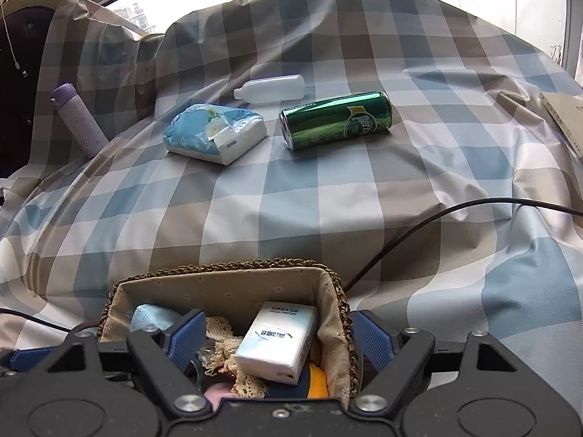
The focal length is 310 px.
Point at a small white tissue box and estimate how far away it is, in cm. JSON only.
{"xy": [273, 350], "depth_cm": 23.4}
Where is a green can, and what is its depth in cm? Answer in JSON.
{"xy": [326, 120], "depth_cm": 35.9}
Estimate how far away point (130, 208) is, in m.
0.390
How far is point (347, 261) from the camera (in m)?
0.299
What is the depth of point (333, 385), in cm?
20.8
